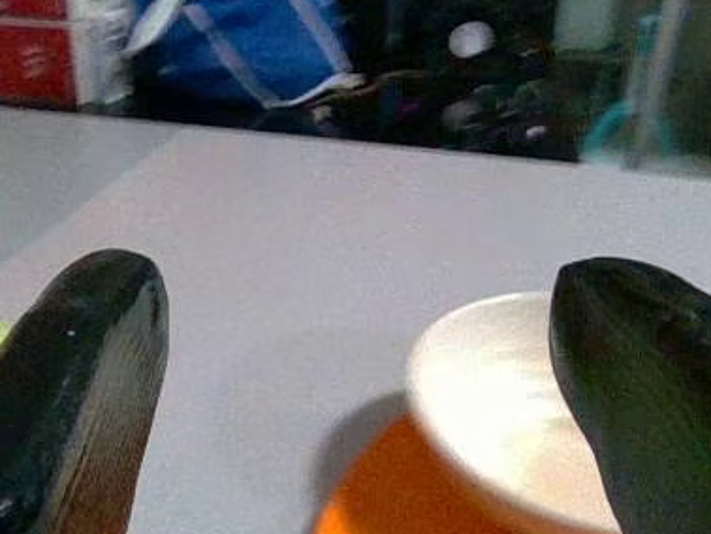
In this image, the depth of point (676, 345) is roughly 7.7 cm.
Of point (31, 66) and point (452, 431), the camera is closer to point (452, 431).
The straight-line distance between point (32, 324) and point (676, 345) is 6.4 cm.
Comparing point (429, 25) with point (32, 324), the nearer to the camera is point (32, 324).
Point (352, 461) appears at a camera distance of 38.5 cm.
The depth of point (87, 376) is 6.8 cm.
